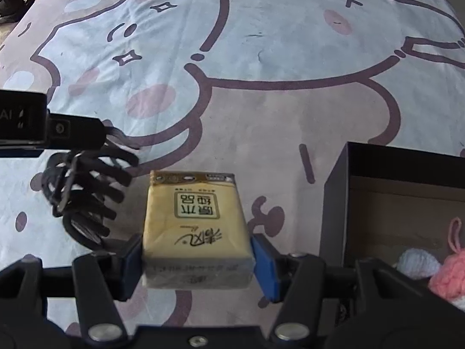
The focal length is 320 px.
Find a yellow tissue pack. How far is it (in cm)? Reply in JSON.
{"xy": [195, 236], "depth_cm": 13.0}
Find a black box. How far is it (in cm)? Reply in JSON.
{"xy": [388, 200], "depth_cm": 22.5}
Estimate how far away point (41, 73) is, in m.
0.371
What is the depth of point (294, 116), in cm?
27.8
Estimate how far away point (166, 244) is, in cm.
12.6
